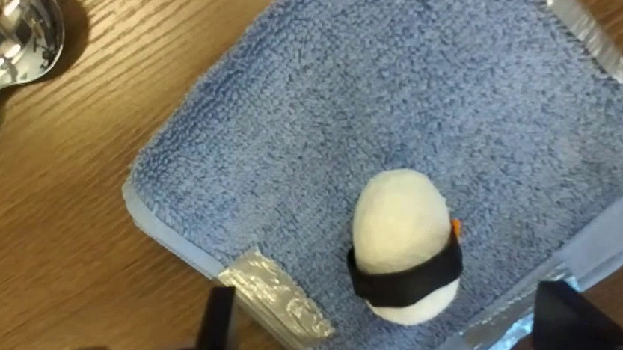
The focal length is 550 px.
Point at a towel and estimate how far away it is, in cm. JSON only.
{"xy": [417, 69], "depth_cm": 20.1}
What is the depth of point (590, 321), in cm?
13.3
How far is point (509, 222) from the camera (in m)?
0.221
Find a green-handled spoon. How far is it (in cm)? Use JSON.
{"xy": [25, 19], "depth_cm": 20.6}
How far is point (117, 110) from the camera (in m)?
0.232
